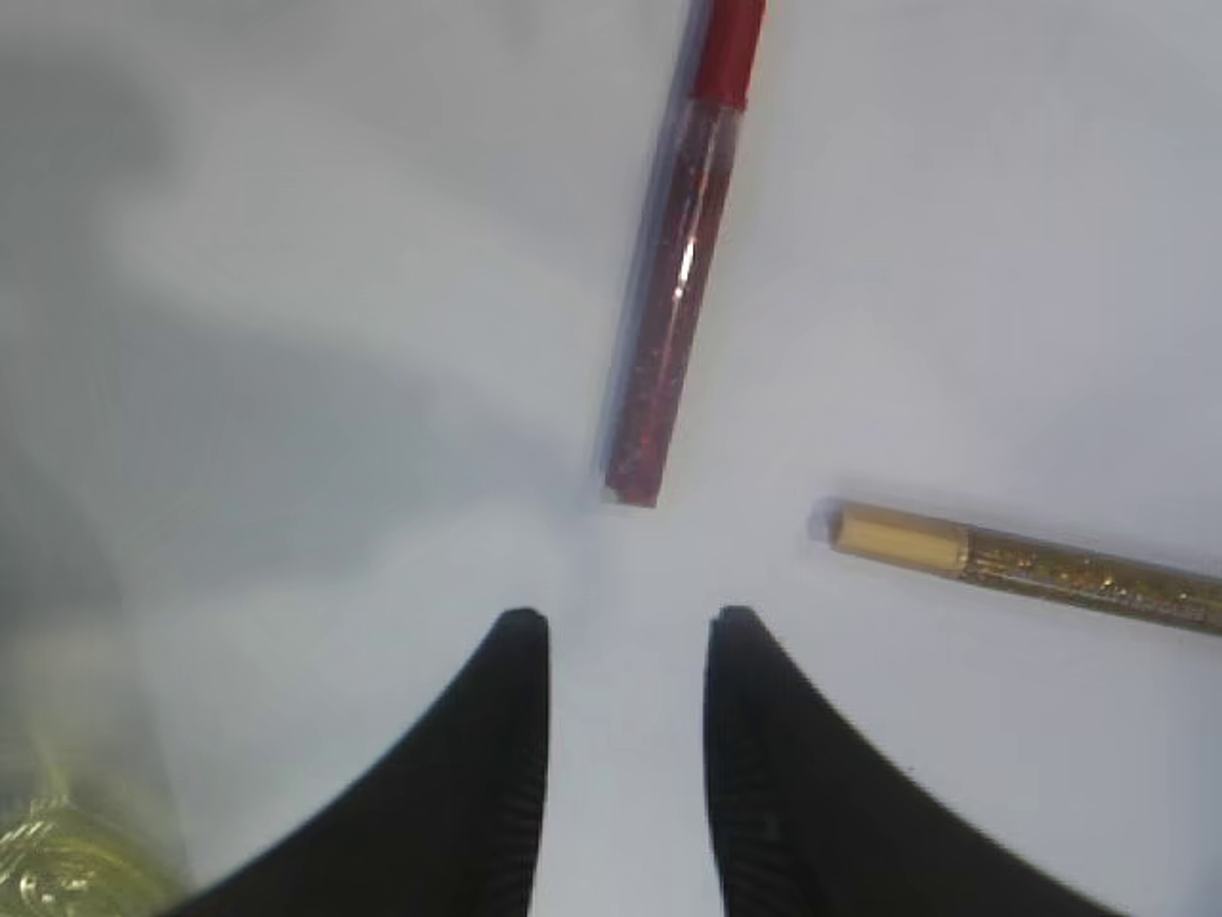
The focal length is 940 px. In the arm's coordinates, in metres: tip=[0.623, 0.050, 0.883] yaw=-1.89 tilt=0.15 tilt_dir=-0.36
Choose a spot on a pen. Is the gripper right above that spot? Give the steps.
Pen: at (718, 94)
Spot straight below the gripper: (619, 455)
Error right in the image: about 0.020 m
Error up in the image: about 0.085 m
Image right, in the arm's axes = (cos(yaw), sin(yaw)) = (cos(-1.89), sin(-1.89)) = (-0.314, -0.949)
Image up, in the arm's axes = (-sin(yaw), cos(yaw)) = (0.949, -0.314)
Move = error right * image right + error up * image up = 0.020 * (-0.314, -0.949) + 0.085 * (0.949, -0.314) = (0.074, -0.046) m
Target = tip + move = (0.623, 0.050) + (0.074, -0.046) = (0.697, 0.004) m
Distance to move = sqrt(0.074^2 + (-0.046)^2) = 0.087 m
Lined up (within 0.02 m)? 0.087 >= 0.02, so no
